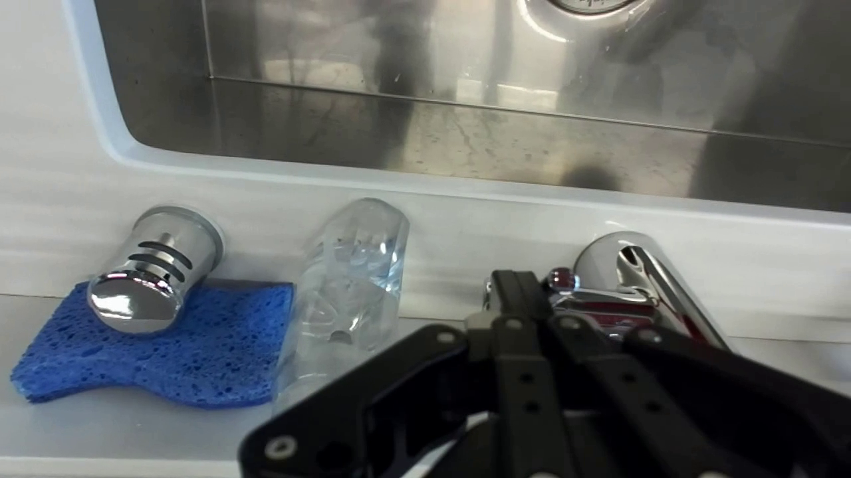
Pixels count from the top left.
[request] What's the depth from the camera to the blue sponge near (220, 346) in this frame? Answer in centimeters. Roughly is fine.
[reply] 24
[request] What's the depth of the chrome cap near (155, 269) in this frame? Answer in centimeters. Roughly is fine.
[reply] 22
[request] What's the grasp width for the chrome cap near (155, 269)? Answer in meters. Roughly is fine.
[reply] 0.04
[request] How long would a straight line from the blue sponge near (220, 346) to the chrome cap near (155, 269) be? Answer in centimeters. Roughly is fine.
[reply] 5
